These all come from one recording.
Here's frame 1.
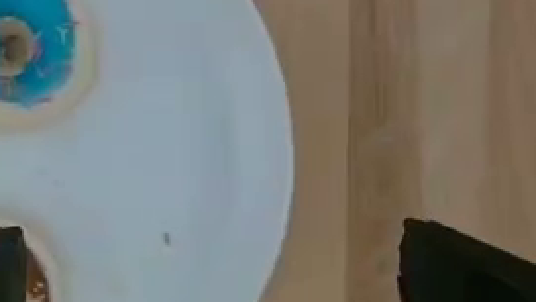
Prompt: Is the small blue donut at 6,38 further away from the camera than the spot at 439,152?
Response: Nope.

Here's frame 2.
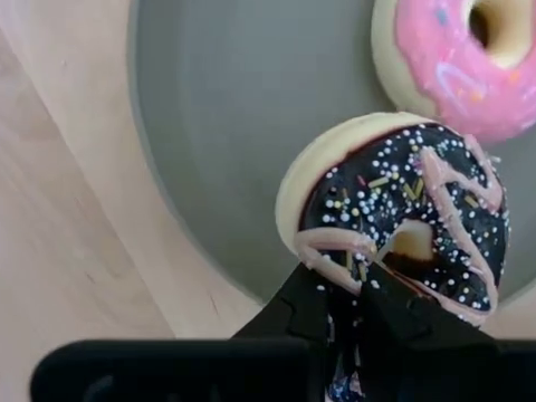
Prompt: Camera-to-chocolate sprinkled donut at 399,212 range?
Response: Approx. 8.8 centimeters.

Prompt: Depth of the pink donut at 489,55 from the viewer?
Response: Approx. 12.2 centimeters.

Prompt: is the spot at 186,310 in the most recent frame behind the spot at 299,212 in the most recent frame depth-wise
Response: Yep.

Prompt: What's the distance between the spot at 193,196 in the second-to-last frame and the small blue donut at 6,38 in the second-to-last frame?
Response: Approx. 7.9 centimeters.

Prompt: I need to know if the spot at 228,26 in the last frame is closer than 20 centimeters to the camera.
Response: Yep.

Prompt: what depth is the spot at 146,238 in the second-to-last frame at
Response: Approx. 21.2 centimeters.

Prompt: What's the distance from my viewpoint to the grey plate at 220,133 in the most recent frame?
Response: Approx. 14.0 centimeters.

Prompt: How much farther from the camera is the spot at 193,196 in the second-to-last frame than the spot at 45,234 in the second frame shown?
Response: 6.3 centimeters.

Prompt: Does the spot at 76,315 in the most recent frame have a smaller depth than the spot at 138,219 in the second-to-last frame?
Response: Yep.

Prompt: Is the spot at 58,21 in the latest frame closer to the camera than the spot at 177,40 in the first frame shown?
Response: Yep.

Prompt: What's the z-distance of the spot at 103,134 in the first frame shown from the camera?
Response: Approx. 20.6 centimeters.

